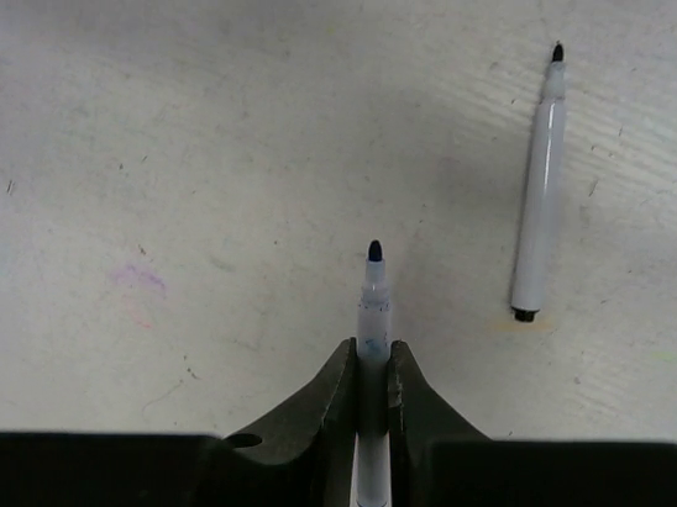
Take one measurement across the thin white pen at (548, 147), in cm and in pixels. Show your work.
True size ≈ 8.7 cm
Opposite edges: (526, 321), (561, 47)
Size in pixels = √((561 - 526)² + (321 - 47)²) = 276 px
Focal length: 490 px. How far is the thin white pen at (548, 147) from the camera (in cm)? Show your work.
Depth = focal length · true size / size in pixels = 490 · 8.7 / 276 = 15.4 cm
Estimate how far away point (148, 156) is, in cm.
18.9
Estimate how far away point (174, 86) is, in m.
0.179
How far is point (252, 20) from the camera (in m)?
0.167
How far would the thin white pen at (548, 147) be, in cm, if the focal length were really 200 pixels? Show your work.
Depth = focal length · true size / size in pixels = 200 · 8.7 / 276 = 6.3 cm
